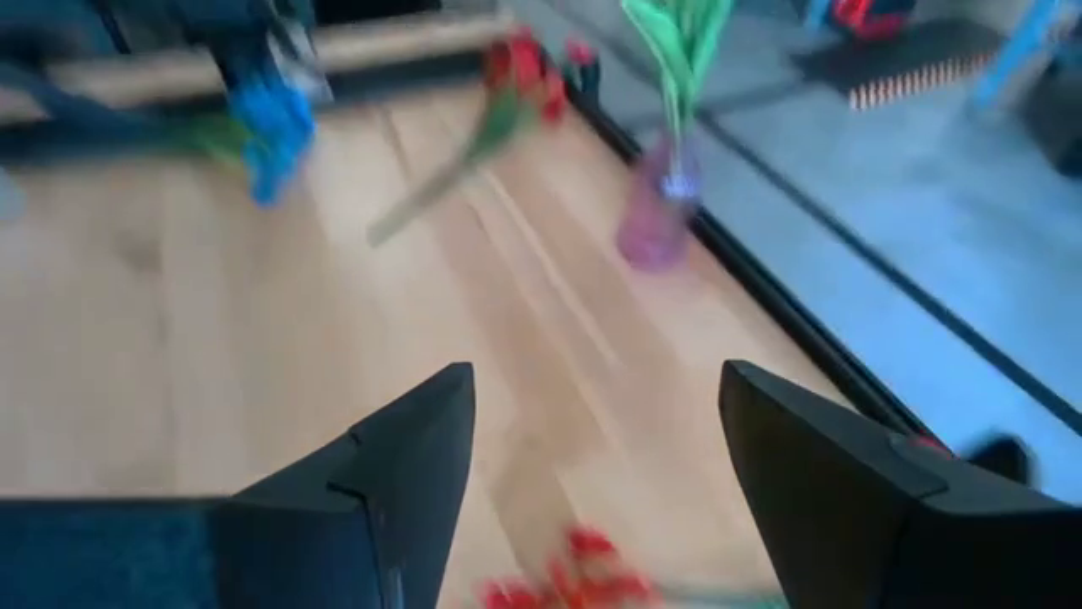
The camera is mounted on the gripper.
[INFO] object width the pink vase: 6 centimetres
